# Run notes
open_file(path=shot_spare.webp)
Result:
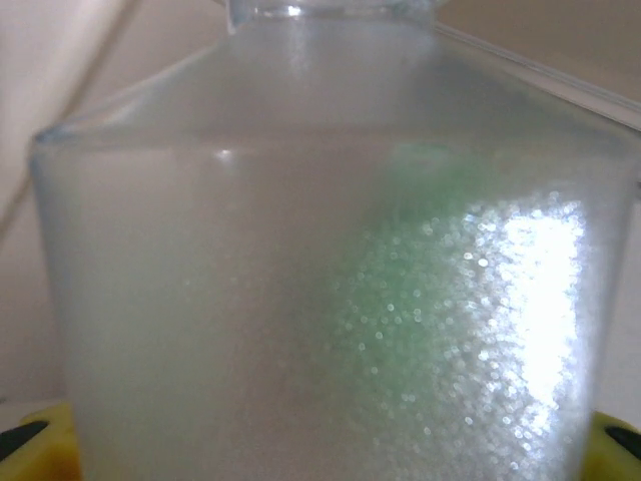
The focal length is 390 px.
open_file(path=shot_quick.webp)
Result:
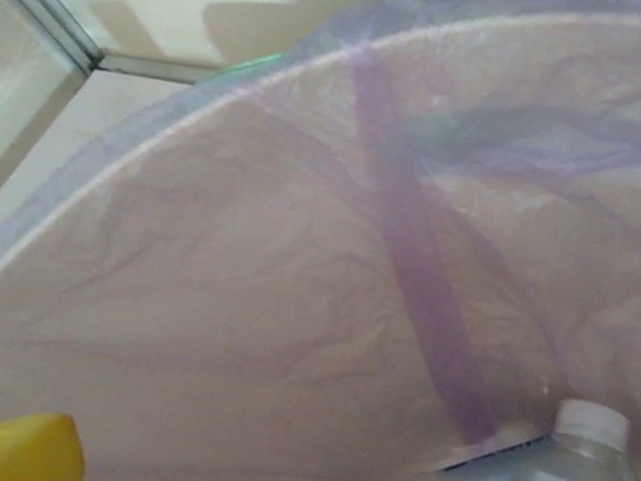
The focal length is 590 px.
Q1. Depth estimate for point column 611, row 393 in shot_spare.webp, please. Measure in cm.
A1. Around 19.5 cm.

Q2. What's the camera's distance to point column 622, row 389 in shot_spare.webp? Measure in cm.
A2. Around 19.3 cm.

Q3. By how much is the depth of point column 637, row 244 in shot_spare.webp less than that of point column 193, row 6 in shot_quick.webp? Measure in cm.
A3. 40.4 cm.

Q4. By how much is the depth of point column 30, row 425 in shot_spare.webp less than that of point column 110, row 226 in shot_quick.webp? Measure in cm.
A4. 8.9 cm.

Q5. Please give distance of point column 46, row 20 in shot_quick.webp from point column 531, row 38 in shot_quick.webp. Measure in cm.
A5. Around 73.4 cm.

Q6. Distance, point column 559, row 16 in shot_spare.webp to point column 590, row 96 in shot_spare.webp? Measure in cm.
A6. Around 5.5 cm.

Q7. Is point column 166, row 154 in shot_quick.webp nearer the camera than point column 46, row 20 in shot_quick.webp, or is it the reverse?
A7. Point column 166, row 154 in shot_quick.webp.

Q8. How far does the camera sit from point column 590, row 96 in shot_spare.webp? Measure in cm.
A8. Around 24.2 cm.

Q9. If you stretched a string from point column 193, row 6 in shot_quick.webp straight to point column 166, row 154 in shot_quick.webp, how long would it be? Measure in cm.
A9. Around 51.4 cm.

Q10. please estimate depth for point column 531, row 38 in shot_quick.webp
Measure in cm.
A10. Around 12.8 cm.

